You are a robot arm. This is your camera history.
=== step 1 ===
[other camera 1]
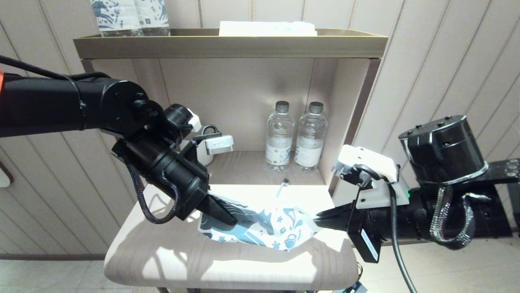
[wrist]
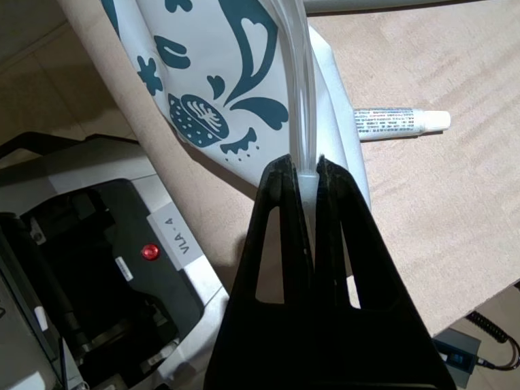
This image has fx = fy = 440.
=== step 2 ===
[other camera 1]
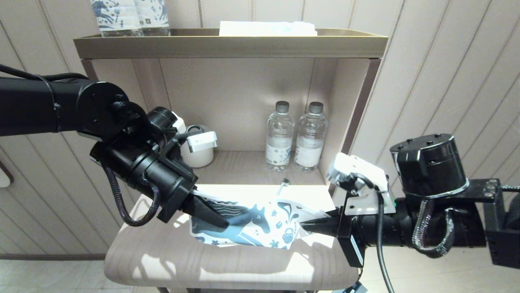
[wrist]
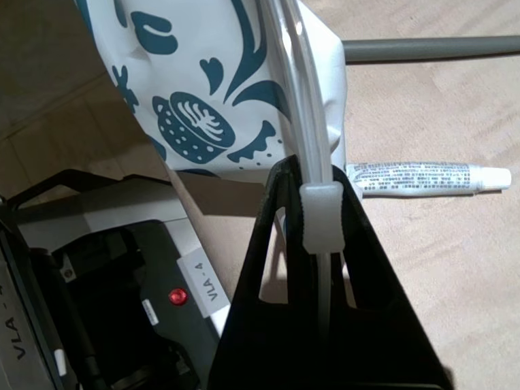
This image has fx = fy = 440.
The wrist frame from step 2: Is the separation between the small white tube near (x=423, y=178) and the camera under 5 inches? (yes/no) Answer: No
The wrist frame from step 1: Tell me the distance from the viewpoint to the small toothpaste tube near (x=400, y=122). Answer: 7.9 inches
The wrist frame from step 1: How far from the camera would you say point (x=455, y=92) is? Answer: 8.4 inches
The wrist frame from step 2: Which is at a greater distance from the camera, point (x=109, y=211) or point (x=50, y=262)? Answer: Point (x=109, y=211)
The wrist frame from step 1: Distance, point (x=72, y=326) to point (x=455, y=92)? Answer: 16.6 inches
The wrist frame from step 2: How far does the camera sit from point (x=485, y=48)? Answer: 7.9 inches
